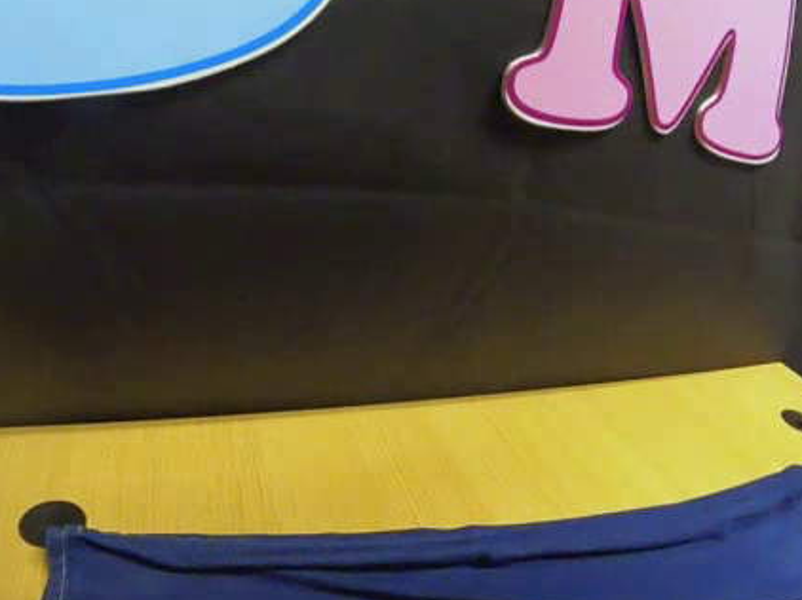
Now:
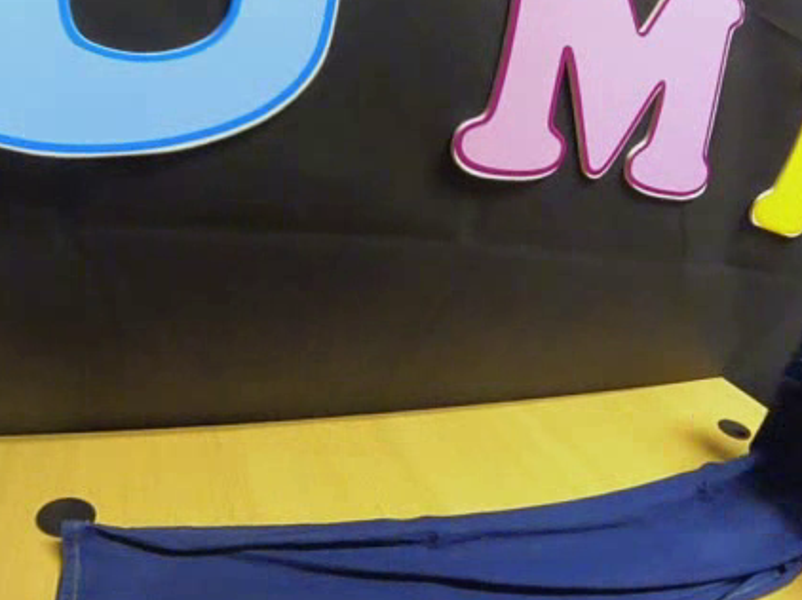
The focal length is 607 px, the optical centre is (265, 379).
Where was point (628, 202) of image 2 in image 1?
[698, 163]
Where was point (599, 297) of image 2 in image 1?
[665, 272]
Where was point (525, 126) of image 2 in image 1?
[586, 68]
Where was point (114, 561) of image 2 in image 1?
[106, 573]
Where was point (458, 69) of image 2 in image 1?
[504, 2]
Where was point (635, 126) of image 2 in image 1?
[706, 77]
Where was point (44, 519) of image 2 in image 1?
[28, 525]
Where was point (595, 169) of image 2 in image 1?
[664, 123]
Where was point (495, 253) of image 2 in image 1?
[552, 217]
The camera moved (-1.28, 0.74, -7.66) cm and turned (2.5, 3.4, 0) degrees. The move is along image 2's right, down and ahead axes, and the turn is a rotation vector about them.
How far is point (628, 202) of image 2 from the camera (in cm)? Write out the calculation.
In image 1: (698, 163)
Lens distortion: too large to triangulate
Depth ~ 47.2 cm
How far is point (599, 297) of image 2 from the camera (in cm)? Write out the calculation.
In image 1: (665, 272)
Lens distortion: too large to triangulate
Depth ~ 55.1 cm
